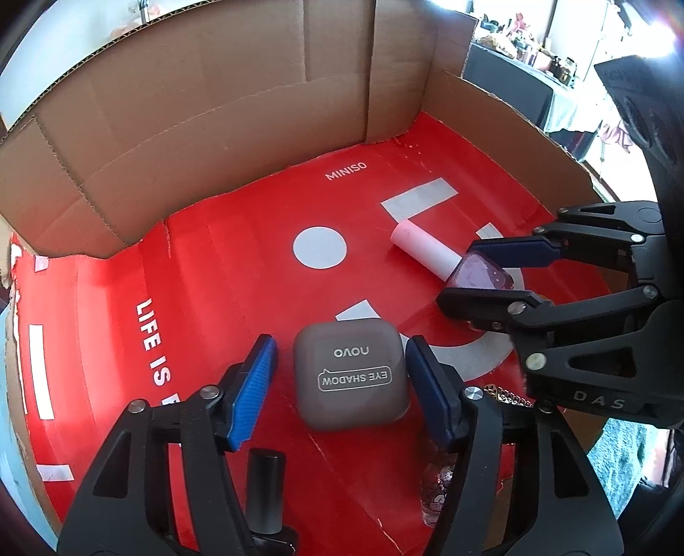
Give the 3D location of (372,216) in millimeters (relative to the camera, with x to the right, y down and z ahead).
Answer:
(22, -38, 173)

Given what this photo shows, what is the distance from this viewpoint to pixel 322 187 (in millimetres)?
182

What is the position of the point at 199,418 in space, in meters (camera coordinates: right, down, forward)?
(-0.041, 0.043, 0.061)

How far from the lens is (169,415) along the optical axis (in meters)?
0.064

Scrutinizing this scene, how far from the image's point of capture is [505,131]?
0.148m

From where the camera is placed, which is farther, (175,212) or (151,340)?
(175,212)

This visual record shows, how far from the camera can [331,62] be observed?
0.434 ft

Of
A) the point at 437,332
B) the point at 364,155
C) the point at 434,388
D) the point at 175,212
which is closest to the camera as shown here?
the point at 434,388

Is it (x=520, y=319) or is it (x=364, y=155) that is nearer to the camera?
(x=520, y=319)

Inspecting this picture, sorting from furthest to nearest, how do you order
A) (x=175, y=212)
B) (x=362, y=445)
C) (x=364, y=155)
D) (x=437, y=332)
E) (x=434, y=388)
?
(x=364, y=155) → (x=175, y=212) → (x=437, y=332) → (x=362, y=445) → (x=434, y=388)

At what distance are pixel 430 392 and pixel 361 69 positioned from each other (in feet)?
0.647

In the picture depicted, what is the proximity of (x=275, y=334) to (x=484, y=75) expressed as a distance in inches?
45.94

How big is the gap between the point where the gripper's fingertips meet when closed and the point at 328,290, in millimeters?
29

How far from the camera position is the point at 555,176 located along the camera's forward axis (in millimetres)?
129

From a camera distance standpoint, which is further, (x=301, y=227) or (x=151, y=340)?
(x=301, y=227)

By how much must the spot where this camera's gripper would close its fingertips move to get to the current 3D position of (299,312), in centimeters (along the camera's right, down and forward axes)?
(-2.0, -1.4, 0.4)

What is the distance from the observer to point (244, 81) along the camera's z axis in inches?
4.60

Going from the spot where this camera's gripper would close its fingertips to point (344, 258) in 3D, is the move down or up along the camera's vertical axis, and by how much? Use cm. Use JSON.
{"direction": "up", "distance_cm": 4.3}

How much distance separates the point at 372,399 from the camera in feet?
0.316

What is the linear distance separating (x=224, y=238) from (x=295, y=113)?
0.096 m

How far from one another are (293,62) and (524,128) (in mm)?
162

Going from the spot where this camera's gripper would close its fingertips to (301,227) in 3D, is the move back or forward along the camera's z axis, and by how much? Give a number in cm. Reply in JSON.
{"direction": "forward", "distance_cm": 3.3}

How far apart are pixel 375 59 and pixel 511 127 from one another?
0.360 feet

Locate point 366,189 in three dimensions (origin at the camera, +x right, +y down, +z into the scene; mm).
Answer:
(19, -61, 185)

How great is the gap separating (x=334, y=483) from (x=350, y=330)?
2.93 inches

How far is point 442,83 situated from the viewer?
17.0 centimetres

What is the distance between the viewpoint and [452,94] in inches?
6.66
